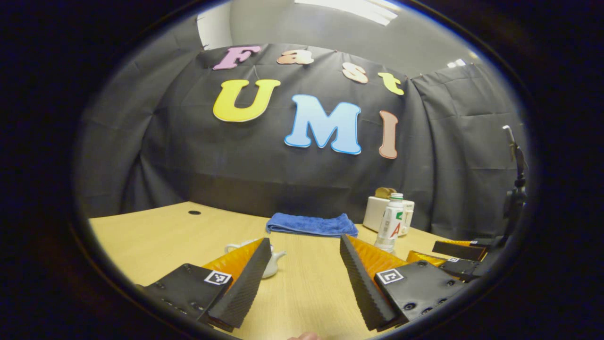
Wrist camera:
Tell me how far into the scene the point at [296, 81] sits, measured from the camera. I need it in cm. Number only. 70.4
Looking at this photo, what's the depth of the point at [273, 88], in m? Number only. 0.685
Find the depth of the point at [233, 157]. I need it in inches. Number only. 25.4
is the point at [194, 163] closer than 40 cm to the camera no
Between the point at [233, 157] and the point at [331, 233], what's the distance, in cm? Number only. 56.2
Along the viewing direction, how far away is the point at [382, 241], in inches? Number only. 14.1
